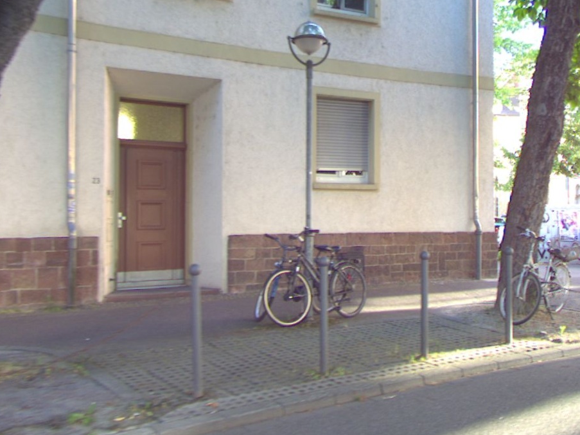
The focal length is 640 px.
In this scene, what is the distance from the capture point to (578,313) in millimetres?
8674

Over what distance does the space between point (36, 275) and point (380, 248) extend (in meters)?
5.97

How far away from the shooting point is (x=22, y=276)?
29.1 feet

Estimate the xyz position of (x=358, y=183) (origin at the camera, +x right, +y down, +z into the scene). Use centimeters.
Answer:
(127, -61, 1165)

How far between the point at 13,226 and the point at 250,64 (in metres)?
4.48

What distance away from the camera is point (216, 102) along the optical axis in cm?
1056

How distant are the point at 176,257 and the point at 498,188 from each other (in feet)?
21.7

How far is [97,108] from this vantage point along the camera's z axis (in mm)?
9491

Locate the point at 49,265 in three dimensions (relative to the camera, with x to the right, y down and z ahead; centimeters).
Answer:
(-337, 64, 906)

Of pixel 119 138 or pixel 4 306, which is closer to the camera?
pixel 4 306

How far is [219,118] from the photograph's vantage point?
10533mm

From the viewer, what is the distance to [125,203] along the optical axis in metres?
10.5

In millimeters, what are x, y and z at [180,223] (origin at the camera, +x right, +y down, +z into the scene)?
(-1862, 105, 10945)

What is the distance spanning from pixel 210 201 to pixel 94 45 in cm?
296

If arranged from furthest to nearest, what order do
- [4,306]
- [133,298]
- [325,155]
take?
[325,155] > [133,298] > [4,306]

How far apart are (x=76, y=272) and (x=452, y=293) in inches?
235

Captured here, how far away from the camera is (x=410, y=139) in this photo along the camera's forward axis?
1220 centimetres

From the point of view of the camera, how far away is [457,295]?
34.5 feet

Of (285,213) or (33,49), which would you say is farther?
(285,213)

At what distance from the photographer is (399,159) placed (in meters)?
12.1

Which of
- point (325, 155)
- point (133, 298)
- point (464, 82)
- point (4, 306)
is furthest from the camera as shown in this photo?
point (464, 82)

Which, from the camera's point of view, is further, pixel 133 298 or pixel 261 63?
pixel 261 63

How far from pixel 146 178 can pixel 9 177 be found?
2.34 metres
